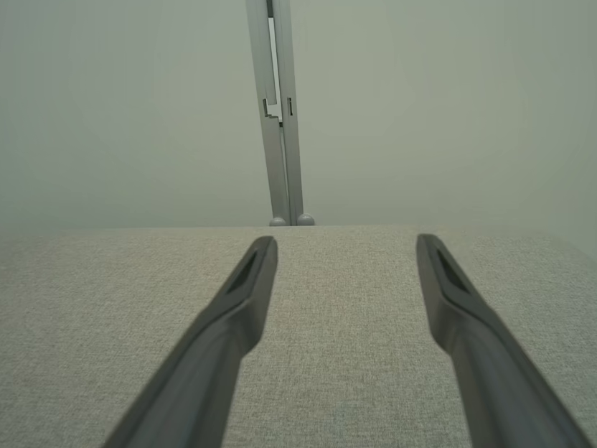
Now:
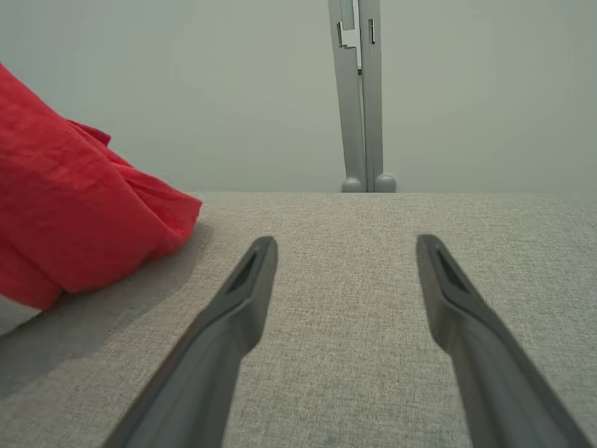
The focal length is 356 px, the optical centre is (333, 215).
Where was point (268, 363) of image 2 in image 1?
hidden
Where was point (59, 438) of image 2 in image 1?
[75, 372]
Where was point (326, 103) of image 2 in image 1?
[255, 157]
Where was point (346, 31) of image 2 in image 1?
[270, 105]
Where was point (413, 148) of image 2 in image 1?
[326, 194]
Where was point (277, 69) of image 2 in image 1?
[215, 131]
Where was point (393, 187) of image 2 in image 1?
[312, 225]
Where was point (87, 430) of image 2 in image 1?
[94, 366]
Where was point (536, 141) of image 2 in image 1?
[415, 188]
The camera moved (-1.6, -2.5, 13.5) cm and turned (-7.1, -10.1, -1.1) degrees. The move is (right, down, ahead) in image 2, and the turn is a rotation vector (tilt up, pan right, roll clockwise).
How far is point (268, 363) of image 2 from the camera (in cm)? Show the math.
Match in image 1: hidden, so can't triangulate
Depth ≈ 17.9 cm
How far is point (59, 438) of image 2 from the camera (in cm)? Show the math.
Match in image 1: (75, 372)
Lens distortion: too large to triangulate
Depth ≈ 15.5 cm
